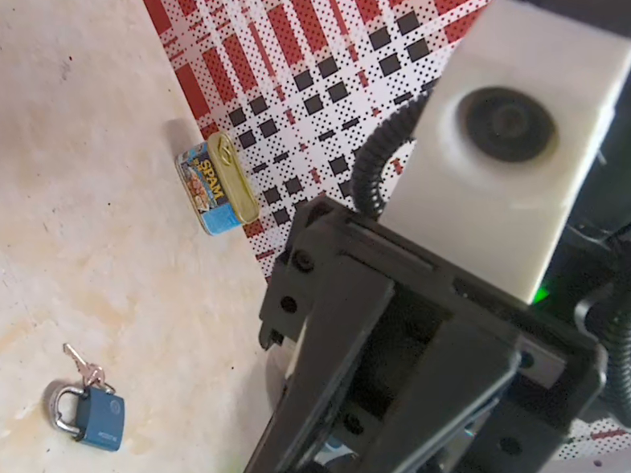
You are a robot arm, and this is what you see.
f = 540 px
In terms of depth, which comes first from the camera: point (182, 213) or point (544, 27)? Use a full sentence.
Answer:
When point (182, 213) and point (544, 27) are compared by distance to the camera, the closer is point (544, 27).
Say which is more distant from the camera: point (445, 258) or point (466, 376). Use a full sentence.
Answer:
Comparing how far point (445, 258) and point (466, 376) are from the camera, the farther is point (445, 258).
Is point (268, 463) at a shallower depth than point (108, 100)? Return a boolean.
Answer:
true
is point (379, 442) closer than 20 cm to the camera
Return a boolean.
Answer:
true
